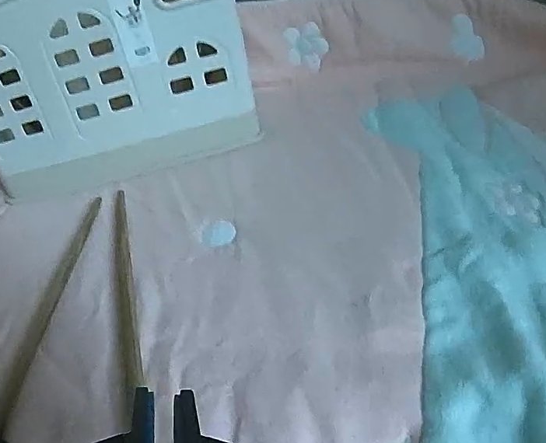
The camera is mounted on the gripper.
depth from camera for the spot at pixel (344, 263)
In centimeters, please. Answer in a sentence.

The range from the camera to the spot at pixel (344, 263) is 22.5 cm.

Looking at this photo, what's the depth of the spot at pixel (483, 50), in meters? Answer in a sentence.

In this image, the depth of the spot at pixel (483, 50) is roughly 0.383 m.

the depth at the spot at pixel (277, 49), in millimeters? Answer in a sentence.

In camera coordinates, the spot at pixel (277, 49) has a depth of 379 mm.

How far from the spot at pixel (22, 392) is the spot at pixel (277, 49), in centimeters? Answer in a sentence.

Measured in 3D, the distance from the spot at pixel (277, 49) to the spot at pixel (22, 392) is 31.7 cm.

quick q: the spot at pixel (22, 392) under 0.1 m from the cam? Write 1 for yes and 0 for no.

0

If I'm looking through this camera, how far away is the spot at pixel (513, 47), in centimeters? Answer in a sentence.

The spot at pixel (513, 47) sits 37.3 cm from the camera.

